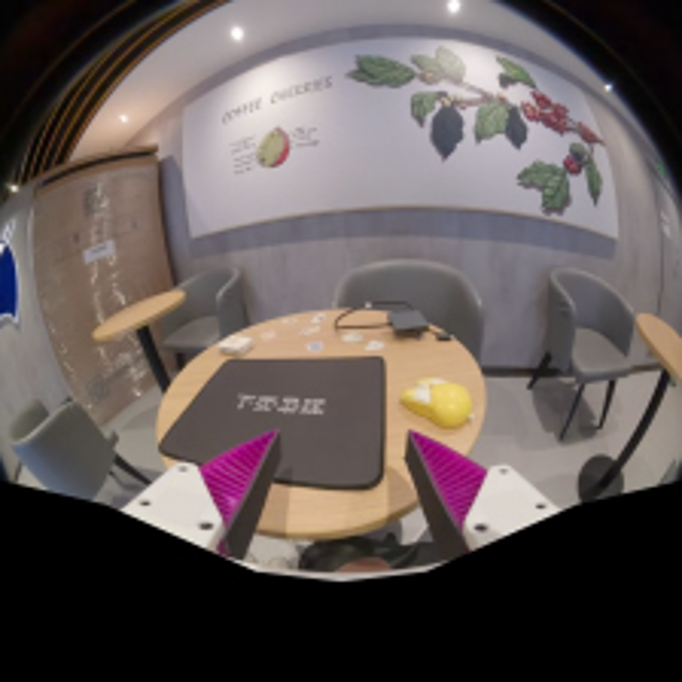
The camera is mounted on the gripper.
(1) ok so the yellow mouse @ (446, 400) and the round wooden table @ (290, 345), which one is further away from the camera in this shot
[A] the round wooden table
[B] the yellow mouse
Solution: [A]
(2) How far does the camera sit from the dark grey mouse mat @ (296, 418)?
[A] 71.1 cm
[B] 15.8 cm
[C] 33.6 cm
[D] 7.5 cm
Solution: [C]
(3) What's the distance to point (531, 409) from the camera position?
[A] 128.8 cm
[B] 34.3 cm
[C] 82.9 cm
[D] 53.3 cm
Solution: [A]
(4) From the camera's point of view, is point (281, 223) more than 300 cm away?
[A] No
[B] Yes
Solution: [A]
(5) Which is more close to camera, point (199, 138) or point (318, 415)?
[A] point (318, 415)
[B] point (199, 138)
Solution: [A]
